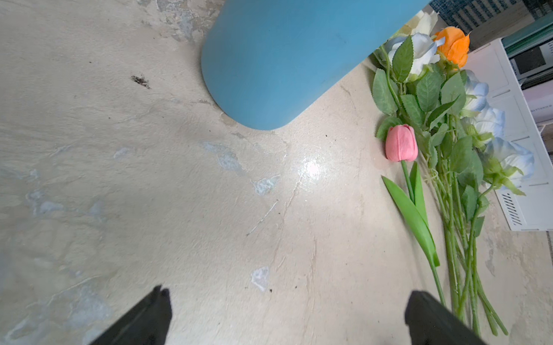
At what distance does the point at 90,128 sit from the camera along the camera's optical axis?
0.17 m

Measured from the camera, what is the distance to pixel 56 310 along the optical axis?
5.72 inches

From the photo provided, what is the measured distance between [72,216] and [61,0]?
0.14 m

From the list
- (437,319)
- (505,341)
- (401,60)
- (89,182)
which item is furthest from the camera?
(505,341)

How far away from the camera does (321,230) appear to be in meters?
0.24

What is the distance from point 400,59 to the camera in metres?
0.29

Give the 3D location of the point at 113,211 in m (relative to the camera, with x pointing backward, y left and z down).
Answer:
(-0.165, 0.101, 0.022)

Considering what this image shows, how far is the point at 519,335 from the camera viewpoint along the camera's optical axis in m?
0.39

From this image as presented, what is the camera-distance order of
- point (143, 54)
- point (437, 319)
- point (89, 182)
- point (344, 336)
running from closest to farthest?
point (437, 319), point (89, 182), point (143, 54), point (344, 336)

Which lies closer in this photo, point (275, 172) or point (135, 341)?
point (135, 341)

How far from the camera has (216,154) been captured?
204mm

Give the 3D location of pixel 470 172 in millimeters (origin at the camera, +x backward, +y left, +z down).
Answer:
(-375, -305, 0)

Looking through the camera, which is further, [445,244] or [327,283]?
[445,244]

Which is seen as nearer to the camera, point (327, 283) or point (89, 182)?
point (89, 182)

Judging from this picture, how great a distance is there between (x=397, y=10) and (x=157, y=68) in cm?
16.9

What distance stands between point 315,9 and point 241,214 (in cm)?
14.4

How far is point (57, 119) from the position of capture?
16.0cm

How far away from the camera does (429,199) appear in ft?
1.12

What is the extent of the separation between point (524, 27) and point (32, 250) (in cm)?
63.3

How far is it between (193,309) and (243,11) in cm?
18.0

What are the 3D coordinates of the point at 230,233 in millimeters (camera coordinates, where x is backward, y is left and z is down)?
(-198, 34, 44)

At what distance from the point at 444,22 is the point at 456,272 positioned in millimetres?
472

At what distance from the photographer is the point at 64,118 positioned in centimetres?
16.2
